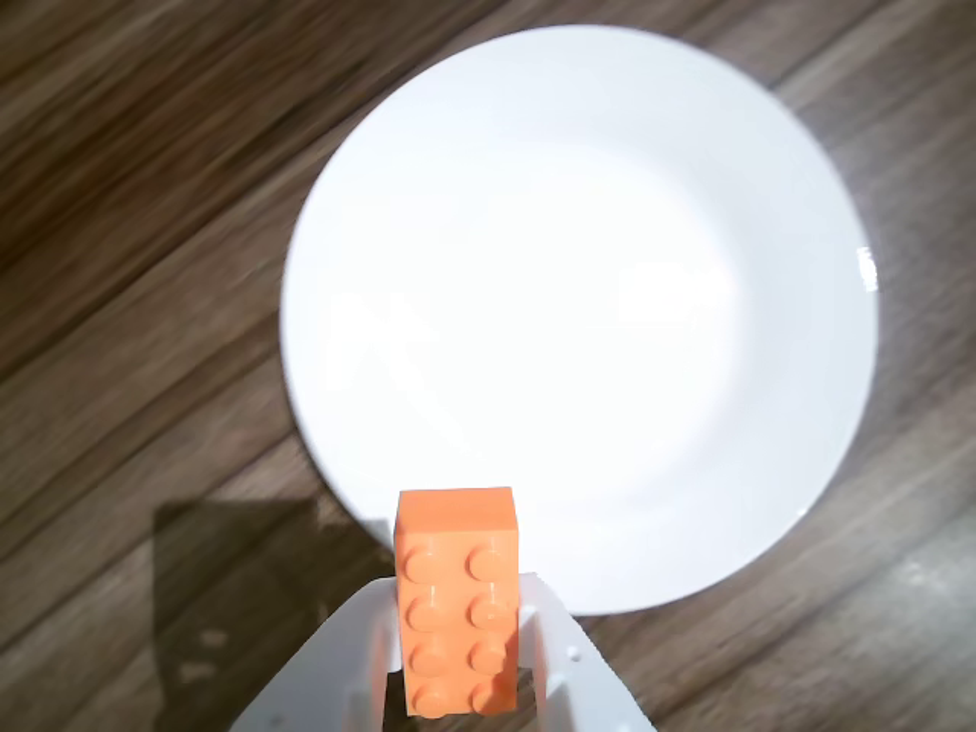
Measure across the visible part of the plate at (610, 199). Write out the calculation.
True span ≈ 18.1 cm
Edges: (303, 210), (862, 413)
Apparent span = √((862 − 303)² + (413 − 210)²) = 595 px
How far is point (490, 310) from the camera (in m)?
0.181
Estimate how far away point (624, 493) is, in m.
0.166
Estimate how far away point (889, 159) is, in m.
0.194
